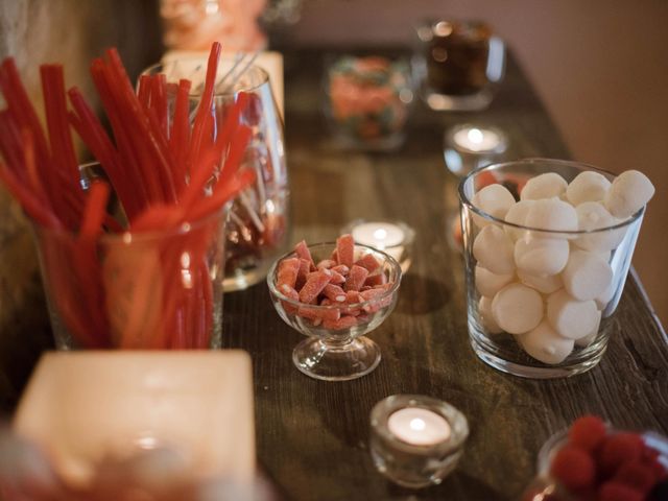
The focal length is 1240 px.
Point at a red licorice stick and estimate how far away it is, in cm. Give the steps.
Location: (61, 144)
Opposite edges: (50, 65), (71, 228)
Apparent span = sqrt((71 - 50)^2 + (228 - 65)^2) = 164 px
True span ≈ 9.6 cm
Distance from the camera = focal length * true span / apparent span = 1240 * 9.6 / 164 = 72.6 cm
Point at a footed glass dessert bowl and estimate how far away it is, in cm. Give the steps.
Location: (335, 305)
Opposite edges: (333, 242), (337, 380)
Apparent span = sqrt((337 - 333)^2 + (380 - 242)^2) = 138 px
True span ≈ 8.9 cm
Distance from the camera = focal length * true span / apparent span = 1240 * 8.9 / 138 = 80.0 cm
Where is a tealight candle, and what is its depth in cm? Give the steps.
Location: (416, 438)
Opposite edges: (371, 433), (462, 445)
Apparent span = sqrt((462 - 371)^2 + (445 - 433)^2) = 92 px
True span ≈ 5.3 cm
Distance from the camera = focal length * true span / apparent span = 1240 * 5.3 / 92 = 71.4 cm
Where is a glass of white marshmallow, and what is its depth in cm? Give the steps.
Location: (547, 261)
Opposite edges: (522, 376), (566, 161)
Apparent span = sqrt((566 - 522)^2 + (376 - 161)^2) = 219 px
True span ≈ 13.7 cm
Distance from the camera = focal length * true span / apparent span = 1240 * 13.7 / 219 = 77.6 cm
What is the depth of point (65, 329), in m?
0.736
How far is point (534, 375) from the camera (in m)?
0.796
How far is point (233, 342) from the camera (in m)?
0.839
